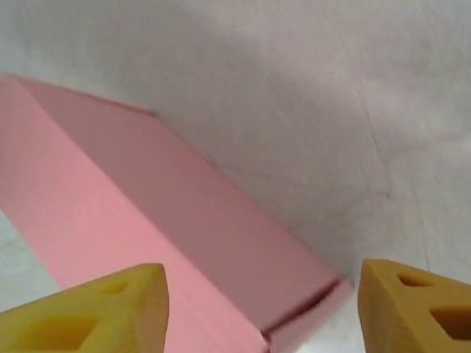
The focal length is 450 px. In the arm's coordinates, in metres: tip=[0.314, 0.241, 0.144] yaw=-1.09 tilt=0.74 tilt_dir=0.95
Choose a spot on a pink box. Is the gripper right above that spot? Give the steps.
Pink box: at (104, 191)
Where the gripper would land: (366, 238)
Offset right in the image ≈ -0.071 m
Offset up in the image ≈ 0.021 m
Image right, in the arm's axes = (cos(yaw), sin(yaw)) = (cos(-1.09), sin(-1.09)) = (0.462, -0.887)
Image up, in the arm's axes = (-sin(yaw), cos(yaw)) = (0.887, 0.462)
Move = offset right × image right + offset up × image up = -0.071 × (0.462, -0.887) + 0.021 × (0.887, 0.462) = (-0.014, 0.073) m
Target = tip + move = (0.314, 0.241) + (-0.014, 0.073) = (0.300, 0.314) m
Length of the move = √((-0.014)² + 0.073²) = 0.074 m
Lined up (within 0.02 m)? 0.074 ≥ 0.02, so no
